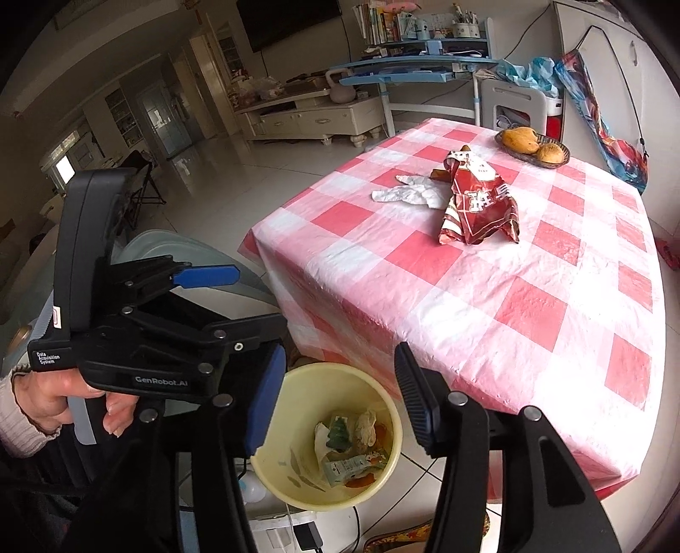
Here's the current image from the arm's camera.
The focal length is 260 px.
Operator: depth from camera for point (314, 414)
(Unit: centimetres) Use a full sentence.
Robot: Measured from the camera, point (314, 414) is 47.0 cm away.
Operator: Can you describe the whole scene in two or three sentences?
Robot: A table with a red and white checked cover stands in a tiled living room, holding a crumpled red packet, white tissue and a dish of yellowish food or fruit. A pale yellow bin with some rubbish in it sits on the floor between the jaws of a black gripper, and a hand holds another similar device at the left. In the background are a blue desk with books, a low cabinet and a dark screen on the wall.
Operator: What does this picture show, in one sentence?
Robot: It shows a black gripper beside a table in a home, with a waste bin on the floor below.
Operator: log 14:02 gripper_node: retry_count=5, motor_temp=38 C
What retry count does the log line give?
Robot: 5
Operator: I want to know how far the red snack bag @ (480, 204) is from the camera. (Unit: centimetres) Use a full sentence.
Robot: The estimated depth of the red snack bag @ (480, 204) from the camera is 24.0 cm.
Operator: Which is closer to where the photo was taken from, the yellow trash bin @ (297, 480) or the checked tablecloth @ (510, 297)? Use a full sentence.
Robot: Depth-wise, of the yellow trash bin @ (297, 480) and the checked tablecloth @ (510, 297), the nearer is the checked tablecloth.
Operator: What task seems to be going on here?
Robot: Clearing rubbish off the table
